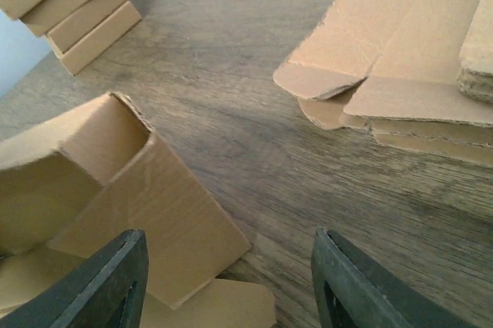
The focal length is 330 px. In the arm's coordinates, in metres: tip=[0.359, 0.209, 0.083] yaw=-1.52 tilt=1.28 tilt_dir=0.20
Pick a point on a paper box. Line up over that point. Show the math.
Paper box: pixel (93, 174)
Spot straight below the gripper: (301, 319)
Offset right in the picture ≈ -0.049 m
Offset up in the picture ≈ 0.034 m
Picture right, in the arm's axes = (cos(yaw), sin(yaw)) = (cos(-1.52), sin(-1.52)) = (0.051, -0.999)
Picture up, in the arm's axes = (-sin(yaw), cos(yaw)) = (0.999, 0.051)
Move = offset right × picture right + offset up × picture up = -0.049 × (0.051, -0.999) + 0.034 × (0.999, 0.051) = (0.031, 0.051) m
New position = tip + move = (0.359, 0.209) + (0.031, 0.051) = (0.390, 0.260) m
Distance to move = √(0.031² + 0.051²) = 0.060 m
Lined up before the move (within 0.02 m)? 0.060 ≥ 0.02, so no
